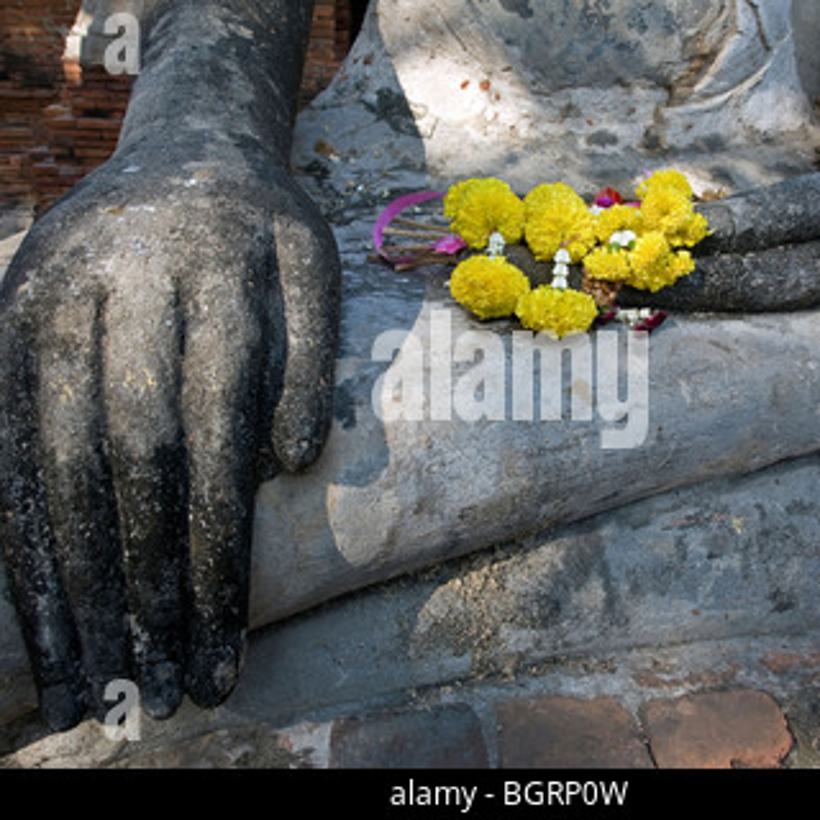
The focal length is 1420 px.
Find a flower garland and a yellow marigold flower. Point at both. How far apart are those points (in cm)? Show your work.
Flower garland: pixel (557, 242), depth ≈ 109.2 cm
Yellow marigold flower: pixel (488, 285), depth ≈ 105.3 cm
Offset in the image plane ≈ 6.4 cm
Depth offset = 109.2 - 105.3 = 3.9 cm
Total distance = sqrt(offset in the image plane^2 + depth offset^2) = sqrt(6.4^2 + 3.9^2) = 7.5 cm
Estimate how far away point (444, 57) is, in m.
1.364
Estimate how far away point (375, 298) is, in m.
1.086
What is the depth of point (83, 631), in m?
0.904
